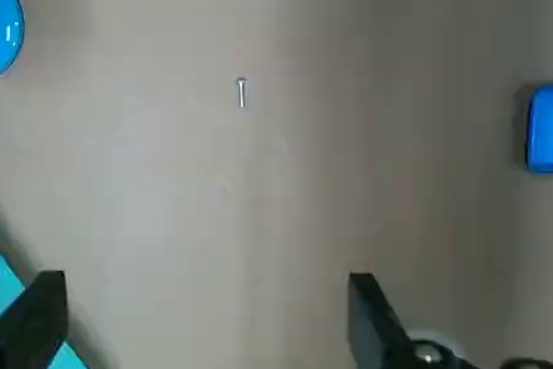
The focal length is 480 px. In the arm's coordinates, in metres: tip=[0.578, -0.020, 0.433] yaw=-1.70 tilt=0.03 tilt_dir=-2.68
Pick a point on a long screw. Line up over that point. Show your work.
Long screw: at (241, 91)
Spot straight below the gripper: (229, 111)
Gap right in the image ≈ 0.015 m
Gap up in the image ≈ 0.024 m
Image right, in the arm's axes = (cos(yaw), sin(yaw)) = (cos(-1.70), sin(-1.70)) = (-0.129, -0.992)
Image up, in the arm's axes = (-sin(yaw), cos(yaw)) = (0.992, -0.129)
Move = gap right × image right + gap up × image up = 0.015 × (-0.129, -0.992) + 0.024 × (0.992, -0.129) = (0.022, -0.018) m
Target = tip + move = (0.578, -0.020) + (0.022, -0.018) = (0.600, -0.038) m
Distance to move = √(0.022² + (-0.018)²) = 0.028 m
Lined up before moving (within 0.02 m)? 0.028 ≥ 0.02, so no
